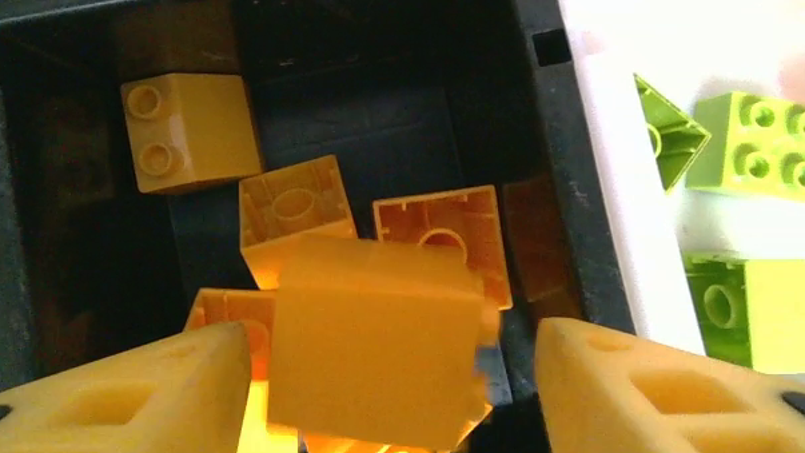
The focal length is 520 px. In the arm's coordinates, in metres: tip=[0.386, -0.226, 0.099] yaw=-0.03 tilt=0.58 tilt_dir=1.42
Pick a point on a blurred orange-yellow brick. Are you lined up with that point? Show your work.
Blurred orange-yellow brick: pixel (371, 340)
Where the gripper would land: (385, 324)
Error right in the image: about -0.003 m
Error up in the image: about -0.003 m
Image right, in the arm's axes = (cos(yaw), sin(yaw)) = (cos(-0.03), sin(-0.03)) = (1.000, -0.030)
Image up, in the arm's axes = (-sin(yaw), cos(yaw)) = (0.030, 1.000)
Move = error right * image right + error up * image up = -0.003 * (1.000, -0.030) + (-0.003) * (0.030, 1.000) = (-0.003, -0.003) m
Target = tip + move = (0.386, -0.226) + (-0.003, -0.003) = (0.383, -0.229) m
Length of the move = sqrt((-0.003)^2 + (-0.003)^2) = 0.004 m
Lined up (within 0.02 m)? 0.004 < 0.02, so yes
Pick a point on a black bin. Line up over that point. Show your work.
Black bin: pixel (351, 6)
Where the gripper would land: (385, 324)
Error right in the image: about -0.006 m
Error up in the image: about 0.073 m
Image right, in the arm's axes = (cos(yaw), sin(yaw)) = (cos(-0.03), sin(-0.03)) = (1.000, -0.030)
Image up, in the arm's axes = (-sin(yaw), cos(yaw)) = (0.030, 1.000)
Move = error right * image right + error up * image up = -0.006 * (1.000, -0.030) + 0.073 * (0.030, 1.000) = (-0.004, 0.073) m
Target = tip + move = (0.386, -0.226) + (-0.004, 0.073) = (0.382, -0.153) m
Length of the move = sqrt((-0.004)^2 + 0.073^2) = 0.073 m
Lined up before moving (within 0.02 m)? 0.073 >= 0.02, so no
